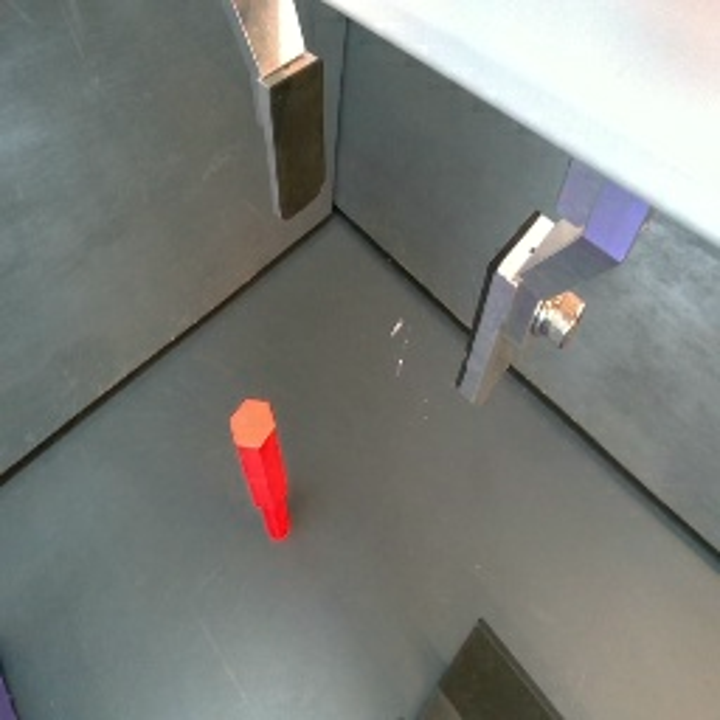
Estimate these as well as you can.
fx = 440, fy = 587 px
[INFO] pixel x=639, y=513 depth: 12 inches.
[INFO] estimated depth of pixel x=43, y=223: 12 inches.
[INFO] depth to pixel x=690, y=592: 11 inches.
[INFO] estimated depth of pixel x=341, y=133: 17 inches.
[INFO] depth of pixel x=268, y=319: 15 inches.
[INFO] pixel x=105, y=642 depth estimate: 10 inches.
